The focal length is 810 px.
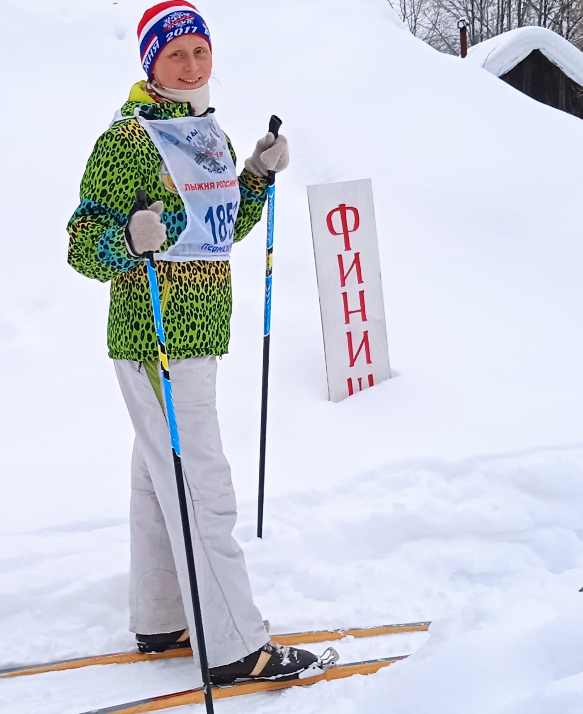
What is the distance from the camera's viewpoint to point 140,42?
2.25m

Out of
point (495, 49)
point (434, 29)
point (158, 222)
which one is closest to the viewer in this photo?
point (158, 222)

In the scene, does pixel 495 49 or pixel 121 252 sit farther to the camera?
pixel 495 49

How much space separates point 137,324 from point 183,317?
13 centimetres

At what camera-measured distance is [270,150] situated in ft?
8.10

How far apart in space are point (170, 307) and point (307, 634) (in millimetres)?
1091

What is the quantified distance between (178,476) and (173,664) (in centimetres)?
71

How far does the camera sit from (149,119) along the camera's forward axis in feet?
7.03

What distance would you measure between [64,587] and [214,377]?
105cm

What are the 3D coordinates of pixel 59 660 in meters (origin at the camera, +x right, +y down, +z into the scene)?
(-0.71, 0.92, 2.48)

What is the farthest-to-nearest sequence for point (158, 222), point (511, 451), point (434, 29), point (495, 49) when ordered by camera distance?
point (434, 29)
point (495, 49)
point (511, 451)
point (158, 222)

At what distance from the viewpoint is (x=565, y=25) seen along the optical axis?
1058 inches

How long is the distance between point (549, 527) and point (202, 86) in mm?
2028

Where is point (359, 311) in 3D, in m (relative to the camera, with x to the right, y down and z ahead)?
(0.35, -0.23, 4.14)

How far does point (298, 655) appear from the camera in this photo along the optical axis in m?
2.25

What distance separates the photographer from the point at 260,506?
288 centimetres

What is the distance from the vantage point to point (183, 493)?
2.05 meters

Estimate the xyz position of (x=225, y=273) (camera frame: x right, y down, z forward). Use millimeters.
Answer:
(-189, -238, 2292)

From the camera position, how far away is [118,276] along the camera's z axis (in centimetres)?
220

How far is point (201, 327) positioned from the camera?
7.22 feet

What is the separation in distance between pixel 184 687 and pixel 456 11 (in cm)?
2826

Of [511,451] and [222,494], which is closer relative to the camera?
[222,494]

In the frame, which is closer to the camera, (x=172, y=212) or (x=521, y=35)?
(x=172, y=212)
